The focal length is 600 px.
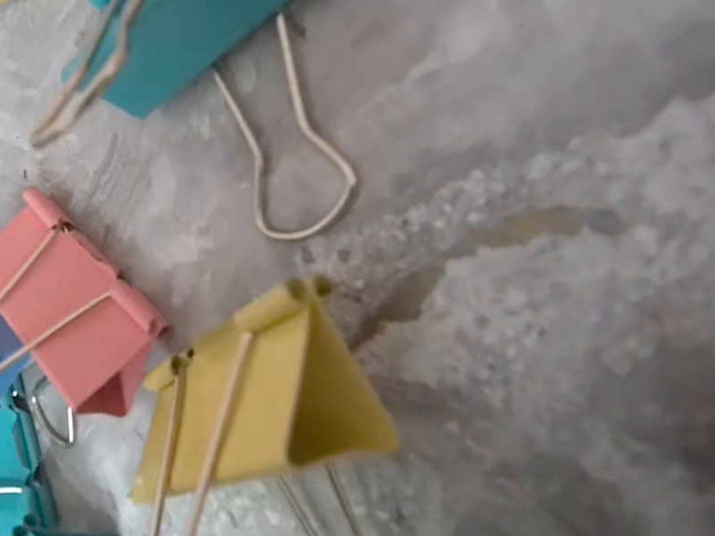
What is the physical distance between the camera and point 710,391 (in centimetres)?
8.8

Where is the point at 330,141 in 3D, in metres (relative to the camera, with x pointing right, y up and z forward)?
(-0.005, 0.019, 0.105)

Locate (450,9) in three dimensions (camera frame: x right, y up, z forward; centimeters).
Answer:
(1.1, 3.3, 9.5)

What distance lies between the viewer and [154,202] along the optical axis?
124 mm

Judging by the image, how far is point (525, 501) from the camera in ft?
0.323

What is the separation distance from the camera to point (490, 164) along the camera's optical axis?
0.095 m

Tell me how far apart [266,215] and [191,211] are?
0.018 metres

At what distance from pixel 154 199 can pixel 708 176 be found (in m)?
0.088

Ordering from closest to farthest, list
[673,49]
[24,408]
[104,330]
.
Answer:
[673,49] → [104,330] → [24,408]

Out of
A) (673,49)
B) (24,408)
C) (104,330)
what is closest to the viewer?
(673,49)

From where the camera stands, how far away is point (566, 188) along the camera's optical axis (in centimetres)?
9.1

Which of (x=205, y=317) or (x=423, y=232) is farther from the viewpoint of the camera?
(x=205, y=317)

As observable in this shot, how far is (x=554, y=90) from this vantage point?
0.091 metres

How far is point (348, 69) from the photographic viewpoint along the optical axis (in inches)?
4.01

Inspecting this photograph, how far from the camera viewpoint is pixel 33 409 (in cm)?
15.5

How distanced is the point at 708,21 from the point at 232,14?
0.059 meters

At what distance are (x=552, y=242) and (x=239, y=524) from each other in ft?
0.255

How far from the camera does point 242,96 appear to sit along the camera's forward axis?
11.1cm

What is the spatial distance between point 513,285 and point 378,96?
0.106 feet

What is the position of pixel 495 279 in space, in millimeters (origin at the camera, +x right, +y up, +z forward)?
(17, -2, 96)

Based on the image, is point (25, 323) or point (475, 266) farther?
point (25, 323)

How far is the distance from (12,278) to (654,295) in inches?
4.67
